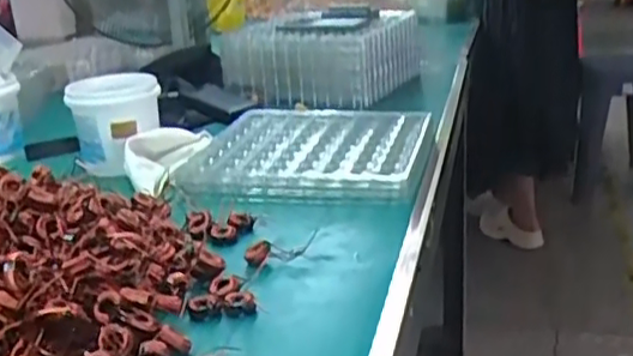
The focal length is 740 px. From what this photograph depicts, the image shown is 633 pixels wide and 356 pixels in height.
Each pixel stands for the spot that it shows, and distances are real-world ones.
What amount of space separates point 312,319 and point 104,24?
1.282 metres

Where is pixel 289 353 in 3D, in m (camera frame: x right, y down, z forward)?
(-0.021, 0.136, 0.574)

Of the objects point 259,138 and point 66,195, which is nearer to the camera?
point 66,195

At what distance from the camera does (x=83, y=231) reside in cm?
65.3

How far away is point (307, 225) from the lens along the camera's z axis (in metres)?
0.783

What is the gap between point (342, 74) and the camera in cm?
114.1

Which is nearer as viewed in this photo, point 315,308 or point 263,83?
point 315,308

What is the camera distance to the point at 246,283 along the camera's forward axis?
675 millimetres

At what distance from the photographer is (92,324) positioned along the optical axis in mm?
556

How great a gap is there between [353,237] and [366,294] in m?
0.111

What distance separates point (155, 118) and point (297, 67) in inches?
11.34

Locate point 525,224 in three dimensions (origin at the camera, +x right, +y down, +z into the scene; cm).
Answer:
(63.8, 14.3, 225.4)

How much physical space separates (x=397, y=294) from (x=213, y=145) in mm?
380

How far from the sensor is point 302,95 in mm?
1215

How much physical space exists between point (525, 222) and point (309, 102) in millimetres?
1234

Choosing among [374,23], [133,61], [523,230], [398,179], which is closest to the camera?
[398,179]

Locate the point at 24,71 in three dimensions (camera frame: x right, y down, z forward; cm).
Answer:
(-56.3, -20.6, 143.5)

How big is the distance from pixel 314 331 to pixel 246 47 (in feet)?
2.397

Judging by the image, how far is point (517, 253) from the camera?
224.3 centimetres

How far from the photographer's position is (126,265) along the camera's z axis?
59.9cm

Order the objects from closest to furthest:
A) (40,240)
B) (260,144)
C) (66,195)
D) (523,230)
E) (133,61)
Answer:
(40,240) < (66,195) < (260,144) < (133,61) < (523,230)

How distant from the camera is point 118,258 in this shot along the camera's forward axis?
61.0 cm

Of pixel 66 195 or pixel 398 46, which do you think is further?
pixel 398 46
